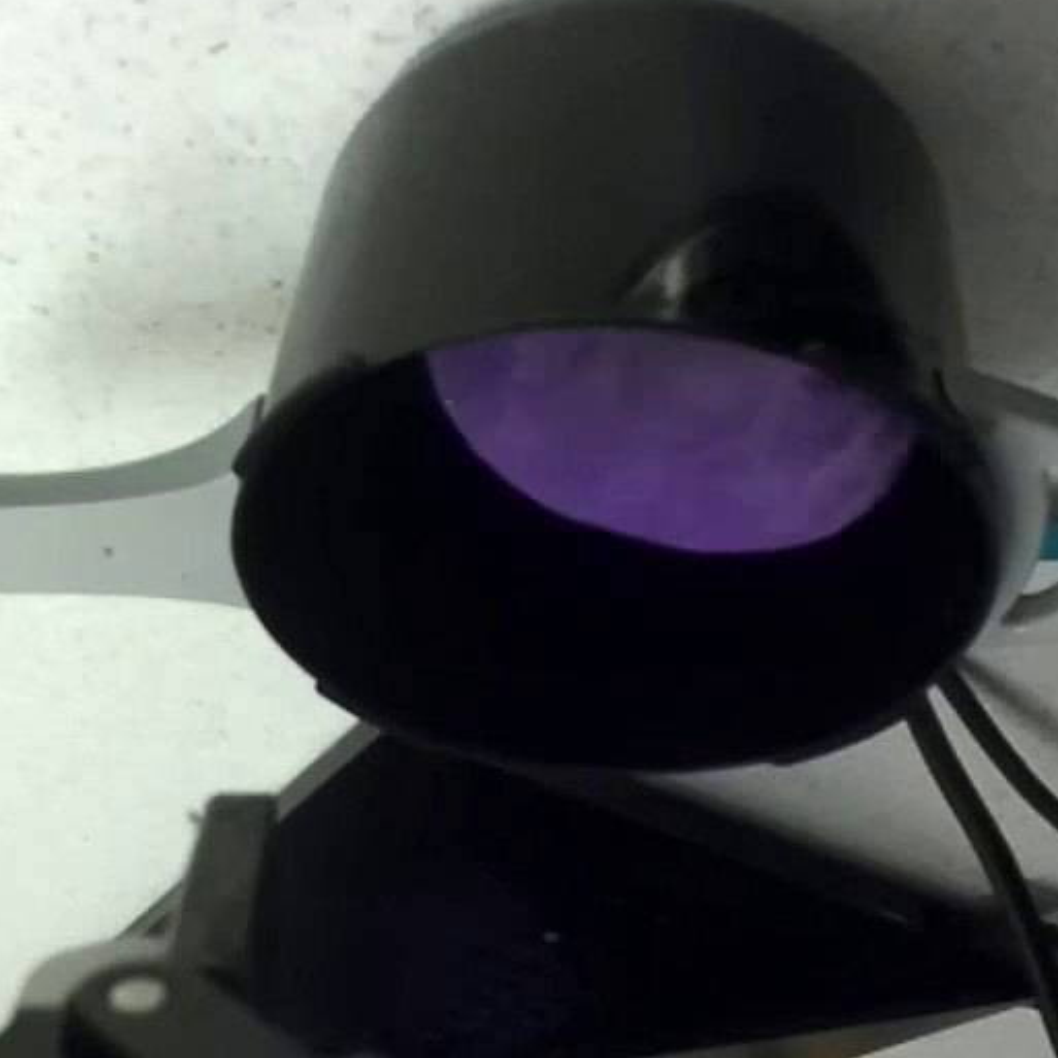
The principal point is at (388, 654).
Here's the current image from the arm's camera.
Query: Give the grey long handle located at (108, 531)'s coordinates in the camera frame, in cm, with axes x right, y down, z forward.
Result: (-4.5, -1.9, 24.6)
